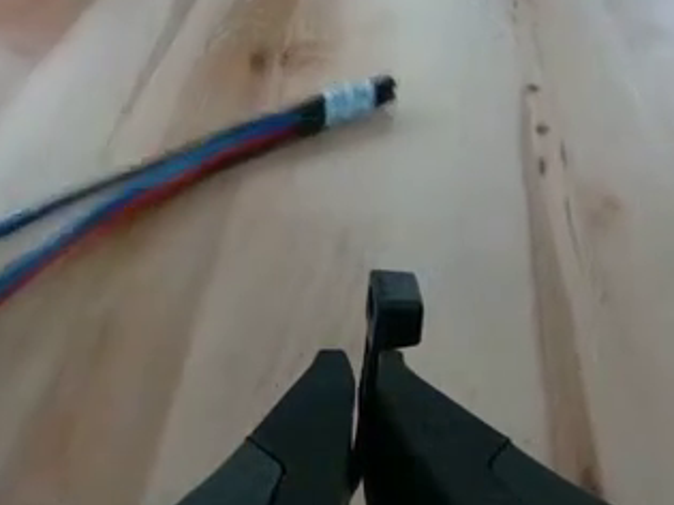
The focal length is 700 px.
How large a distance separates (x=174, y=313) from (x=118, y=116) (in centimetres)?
9.4

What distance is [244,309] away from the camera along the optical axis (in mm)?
167

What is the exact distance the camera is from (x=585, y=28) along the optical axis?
293mm

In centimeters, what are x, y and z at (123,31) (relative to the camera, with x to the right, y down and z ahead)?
(-8.8, -9.0, 27.7)

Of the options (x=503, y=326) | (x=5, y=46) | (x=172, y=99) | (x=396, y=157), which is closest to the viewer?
(x=503, y=326)

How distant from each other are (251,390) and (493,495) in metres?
0.09

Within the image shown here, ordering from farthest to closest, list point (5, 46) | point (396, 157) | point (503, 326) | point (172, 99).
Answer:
point (5, 46) > point (172, 99) > point (396, 157) > point (503, 326)

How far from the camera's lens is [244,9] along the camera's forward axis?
295mm

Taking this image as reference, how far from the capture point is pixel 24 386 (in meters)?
0.15

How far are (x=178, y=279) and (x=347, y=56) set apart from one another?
13.1 centimetres

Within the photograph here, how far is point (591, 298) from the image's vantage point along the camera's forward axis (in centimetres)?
17.7

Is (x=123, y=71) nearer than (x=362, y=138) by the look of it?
No

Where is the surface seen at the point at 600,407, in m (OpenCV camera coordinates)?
(0.056, 0.033, 0.152)

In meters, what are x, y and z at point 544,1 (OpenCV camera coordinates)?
(0.090, -0.110, 0.313)

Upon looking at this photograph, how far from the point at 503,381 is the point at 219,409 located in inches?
2.46

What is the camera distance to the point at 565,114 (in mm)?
242

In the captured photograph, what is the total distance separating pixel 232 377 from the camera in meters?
0.15

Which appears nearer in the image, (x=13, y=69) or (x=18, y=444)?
(x=18, y=444)

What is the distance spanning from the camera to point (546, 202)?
20.5cm

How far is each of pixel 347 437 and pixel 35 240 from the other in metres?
0.14

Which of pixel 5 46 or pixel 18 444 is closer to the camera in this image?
pixel 18 444

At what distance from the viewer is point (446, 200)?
0.20m

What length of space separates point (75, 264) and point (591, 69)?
0.20 meters
